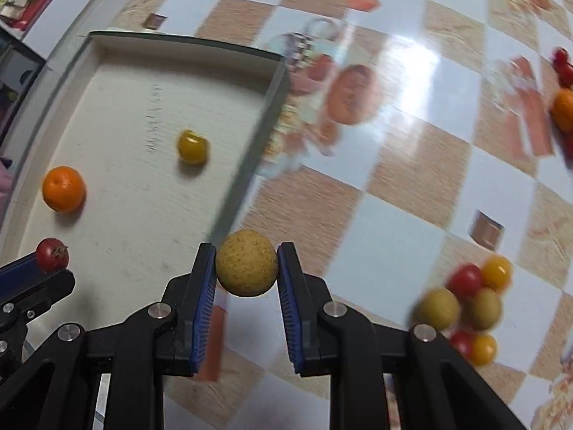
how wide would u say the small round yellow tomato at x=193, y=148 is
23 millimetres
Estimate depth: the red cherry tomato at x=51, y=253.
Options: 411 millimetres | 249 millimetres | 91 millimetres | 151 millimetres
151 millimetres
If I'm looking through this camera, how far away is the small round yellow tomato at x=193, y=148?
Options: 199 millimetres | 91 millimetres | 432 millimetres | 42 millimetres
199 millimetres
